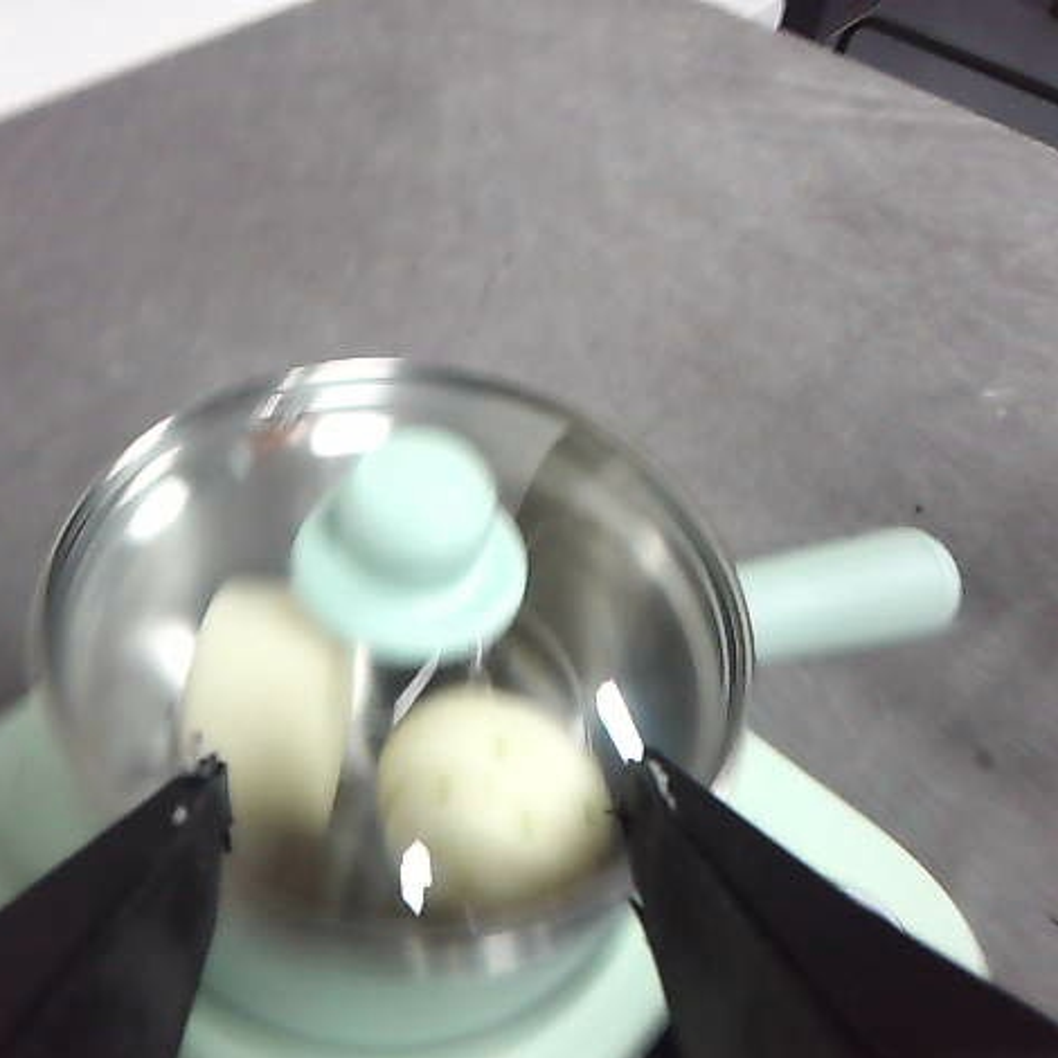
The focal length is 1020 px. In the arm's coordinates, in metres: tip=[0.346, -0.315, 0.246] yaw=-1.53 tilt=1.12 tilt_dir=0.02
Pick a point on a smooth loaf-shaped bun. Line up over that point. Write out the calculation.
Smooth loaf-shaped bun: at (489, 782)
Going straight down, the gripper lands at: (412, 970)
Gap right in the picture ≈ 0.018 m
Gap up in the picture ≈ 0.049 m
Picture right, in the arm's axes = (cos(yaw), sin(yaw)) = (cos(-1.53), sin(-1.53)) = (0.041, -0.999)
Picture up, in the arm's axes = (-sin(yaw), cos(yaw)) = (0.999, 0.041)
Move = gap right × picture right + gap up × picture up = 0.018 × (0.041, -0.999) + 0.049 × (0.999, 0.041) = (0.050, -0.016) m
Goal = tip + move = (0.346, -0.315) + (0.050, -0.016) = (0.396, -0.331) m
Distance to move = √(0.050² + (-0.016)²) = 0.052 m
Lined up already (within 0.02 m)? 0.052 ≥ 0.02, so no
